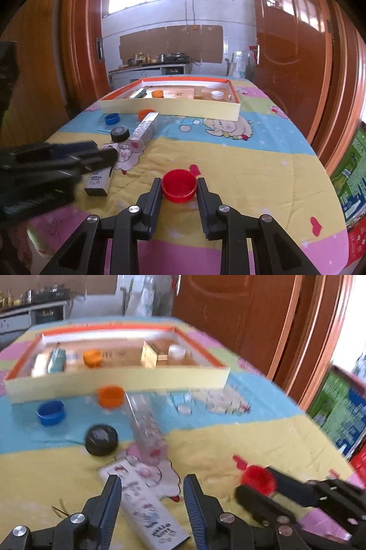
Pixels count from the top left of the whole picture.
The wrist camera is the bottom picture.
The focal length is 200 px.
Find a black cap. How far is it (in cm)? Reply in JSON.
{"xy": [101, 439], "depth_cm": 16.4}
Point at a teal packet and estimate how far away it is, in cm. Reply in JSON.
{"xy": [57, 360], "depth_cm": 26.5}
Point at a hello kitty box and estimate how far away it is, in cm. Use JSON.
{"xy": [146, 510], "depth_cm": 12.3}
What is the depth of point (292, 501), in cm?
14.3
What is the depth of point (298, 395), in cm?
53.7
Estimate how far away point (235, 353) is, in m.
0.735
